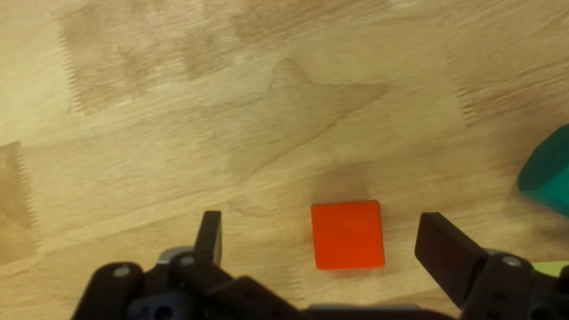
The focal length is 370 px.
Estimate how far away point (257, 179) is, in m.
0.216
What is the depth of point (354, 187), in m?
0.207
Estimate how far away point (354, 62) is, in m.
0.210
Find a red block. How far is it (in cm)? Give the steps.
Position in the image: (348, 236)
Endpoints: (312, 238), (382, 233)
Apparent span = √((382 - 312)² + (238 - 233)²) = 70 px
Actual span ≈ 3.3 cm
Depth = focal length · actual span / apparent span = 370 · 3.3 / 70 = 17.4 cm
